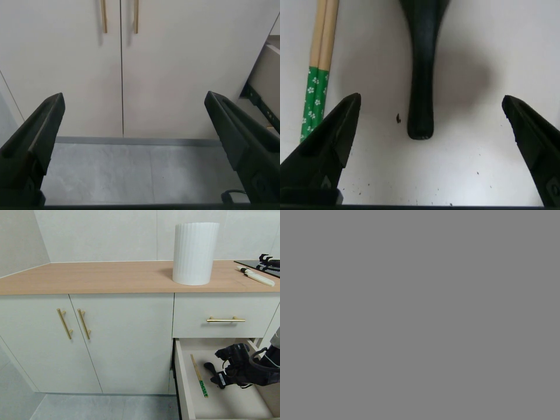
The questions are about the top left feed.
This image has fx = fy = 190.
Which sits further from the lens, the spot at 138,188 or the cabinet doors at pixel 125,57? The spot at 138,188 sits farther back.
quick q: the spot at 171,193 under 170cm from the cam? yes
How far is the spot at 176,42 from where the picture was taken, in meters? I'd estimate 0.563m.
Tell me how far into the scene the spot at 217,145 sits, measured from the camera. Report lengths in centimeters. 96.1cm or so.
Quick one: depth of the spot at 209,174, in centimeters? It's 84.9cm away.
